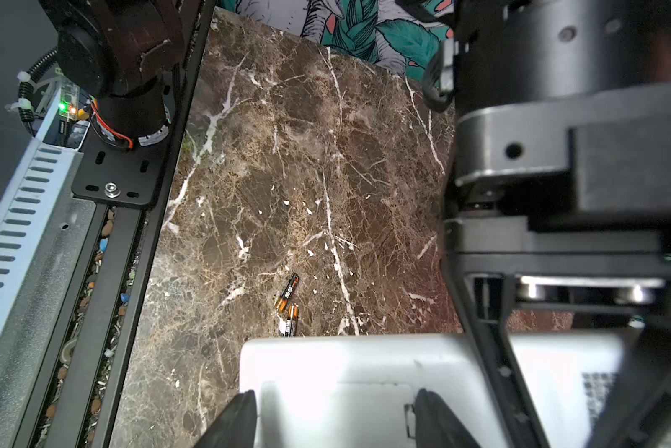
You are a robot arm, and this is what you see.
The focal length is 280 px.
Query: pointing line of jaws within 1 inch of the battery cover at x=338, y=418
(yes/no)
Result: Yes
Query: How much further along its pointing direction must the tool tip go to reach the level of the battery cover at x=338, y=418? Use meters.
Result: 0.005
